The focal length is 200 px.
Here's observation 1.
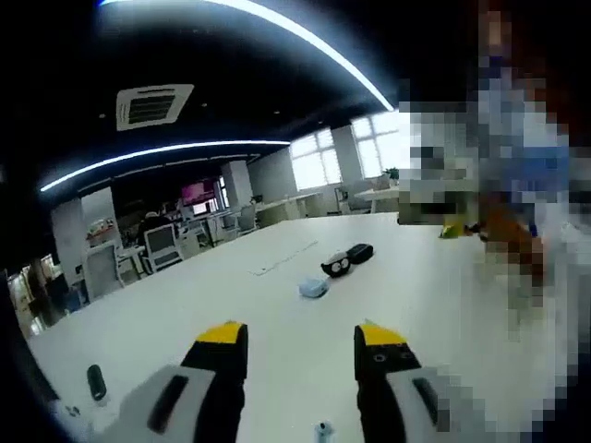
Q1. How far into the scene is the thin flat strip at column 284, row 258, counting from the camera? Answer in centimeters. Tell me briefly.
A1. Approximately 62.9 cm.

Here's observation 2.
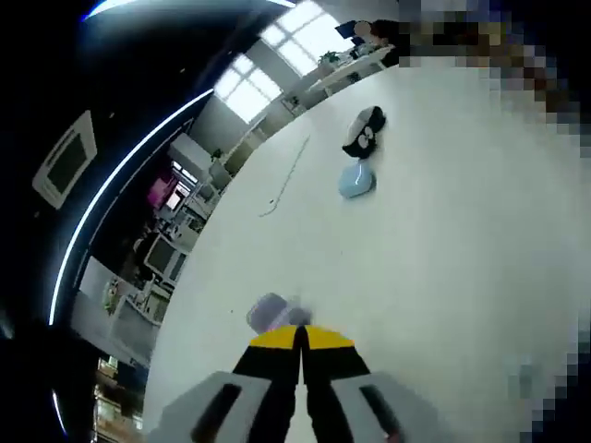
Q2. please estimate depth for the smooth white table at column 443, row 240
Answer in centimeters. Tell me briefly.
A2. Somewhere near 13.6 cm.

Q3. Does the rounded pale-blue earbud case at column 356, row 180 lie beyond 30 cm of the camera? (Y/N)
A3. N

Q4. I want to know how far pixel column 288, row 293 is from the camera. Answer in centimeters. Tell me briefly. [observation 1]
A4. Roughly 40.1 cm from the viewpoint.

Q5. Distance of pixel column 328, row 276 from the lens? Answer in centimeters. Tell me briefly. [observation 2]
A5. Approximately 20.9 cm.

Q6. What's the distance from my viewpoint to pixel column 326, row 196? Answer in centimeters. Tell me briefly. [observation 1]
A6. 571.7 cm, roughly.

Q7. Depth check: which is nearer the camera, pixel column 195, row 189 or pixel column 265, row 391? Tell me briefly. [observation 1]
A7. That's pixel column 265, row 391.

